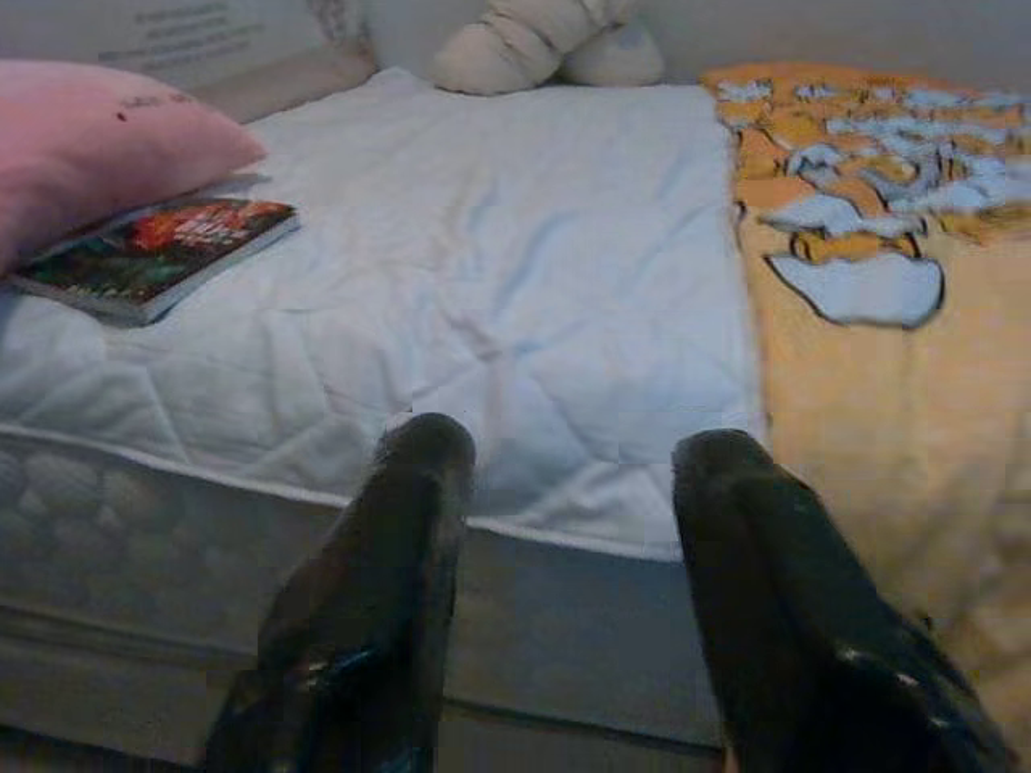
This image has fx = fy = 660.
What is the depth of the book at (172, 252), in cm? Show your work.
Real span: about 21.9 cm
Opposite edges: (62, 302), (281, 204)
Apparent span = sqrt((281 - 62)^2 + (302 - 204)^2) = 240 px
Distance from the camera = focal length * real span / apparent span = 660 * 21.9 / 240 = 60.2 cm
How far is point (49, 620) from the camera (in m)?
0.636
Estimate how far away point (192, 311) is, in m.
0.521
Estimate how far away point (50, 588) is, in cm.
60.3
